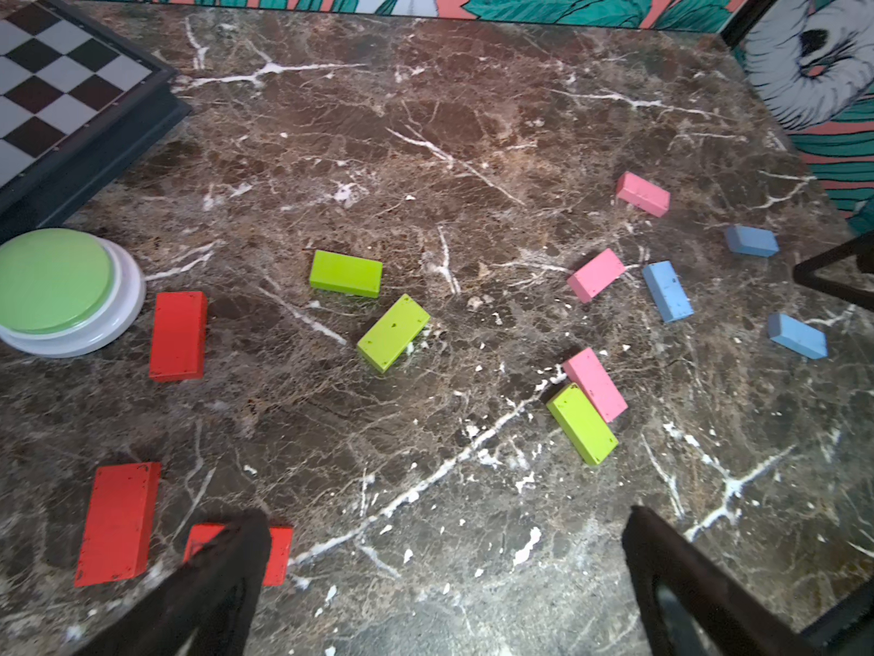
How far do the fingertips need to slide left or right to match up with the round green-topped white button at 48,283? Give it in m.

0.263 left

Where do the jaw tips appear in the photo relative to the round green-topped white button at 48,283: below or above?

Below

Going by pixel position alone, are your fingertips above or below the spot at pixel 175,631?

Above

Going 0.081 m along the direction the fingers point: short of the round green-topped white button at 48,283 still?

Yep

